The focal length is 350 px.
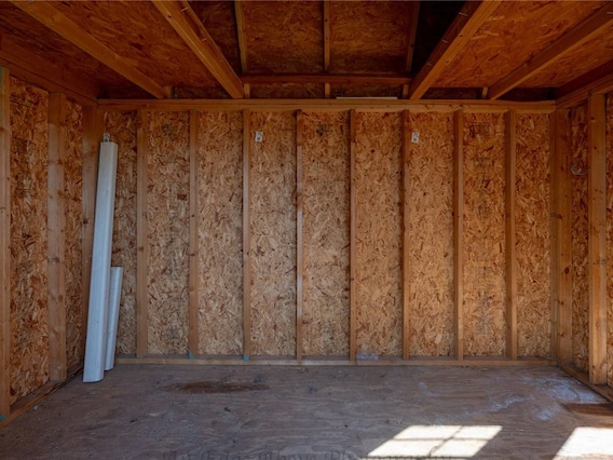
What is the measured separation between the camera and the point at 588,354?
357 centimetres

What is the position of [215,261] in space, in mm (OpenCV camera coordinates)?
(-1040, 363, 4034)

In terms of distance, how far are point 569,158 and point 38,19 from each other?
16.4 ft

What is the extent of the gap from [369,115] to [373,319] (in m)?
2.33

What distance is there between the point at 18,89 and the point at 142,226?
1.62 meters

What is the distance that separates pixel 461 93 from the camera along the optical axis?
4065mm

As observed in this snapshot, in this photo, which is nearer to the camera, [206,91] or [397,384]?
[397,384]

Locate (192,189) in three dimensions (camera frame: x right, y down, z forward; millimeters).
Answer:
(-1274, -453, 3959)

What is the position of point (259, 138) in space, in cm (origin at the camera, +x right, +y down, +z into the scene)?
(-53, -103, 400)

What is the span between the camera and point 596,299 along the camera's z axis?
11.3 feet

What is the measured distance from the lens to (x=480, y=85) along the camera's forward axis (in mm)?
3811

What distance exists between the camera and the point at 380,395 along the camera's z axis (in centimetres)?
322

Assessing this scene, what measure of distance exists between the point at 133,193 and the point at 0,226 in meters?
1.36

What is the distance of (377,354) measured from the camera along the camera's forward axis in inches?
158

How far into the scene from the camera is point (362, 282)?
4026 mm

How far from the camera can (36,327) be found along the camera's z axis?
329 cm

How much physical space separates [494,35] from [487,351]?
3224 millimetres

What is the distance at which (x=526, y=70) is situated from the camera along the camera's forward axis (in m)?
3.27

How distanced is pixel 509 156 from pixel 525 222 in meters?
0.77
